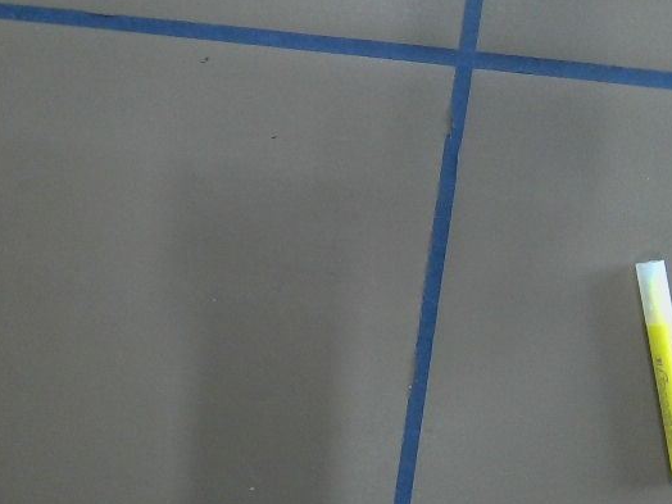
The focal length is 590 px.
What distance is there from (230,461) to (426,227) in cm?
19.0

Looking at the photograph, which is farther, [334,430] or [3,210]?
[3,210]

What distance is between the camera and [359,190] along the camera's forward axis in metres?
0.363

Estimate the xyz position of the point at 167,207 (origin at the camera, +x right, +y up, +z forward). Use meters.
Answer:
(-0.105, 0.028, 0.377)

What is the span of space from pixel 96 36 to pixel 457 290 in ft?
0.905

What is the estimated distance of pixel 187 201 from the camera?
0.375 m

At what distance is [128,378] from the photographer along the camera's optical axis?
0.380 m

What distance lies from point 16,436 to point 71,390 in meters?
0.048

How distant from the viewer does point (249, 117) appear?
371 millimetres

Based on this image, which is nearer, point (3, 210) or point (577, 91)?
point (577, 91)

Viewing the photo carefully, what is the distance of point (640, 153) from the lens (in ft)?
1.123

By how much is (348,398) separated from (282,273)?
0.284 ft

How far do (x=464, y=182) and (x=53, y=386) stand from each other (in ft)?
0.950

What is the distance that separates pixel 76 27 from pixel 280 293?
212 mm

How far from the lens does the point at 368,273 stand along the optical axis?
362mm

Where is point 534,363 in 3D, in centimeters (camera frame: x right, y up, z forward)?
(11.9, -6.7, 35.0)

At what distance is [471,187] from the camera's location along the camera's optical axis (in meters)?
0.354

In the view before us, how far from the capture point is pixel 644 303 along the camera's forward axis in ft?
1.116

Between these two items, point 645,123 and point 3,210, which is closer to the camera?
point 645,123

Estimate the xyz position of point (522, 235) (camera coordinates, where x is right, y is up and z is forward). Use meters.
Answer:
(0.112, 0.010, 0.351)

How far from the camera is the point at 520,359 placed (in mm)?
351
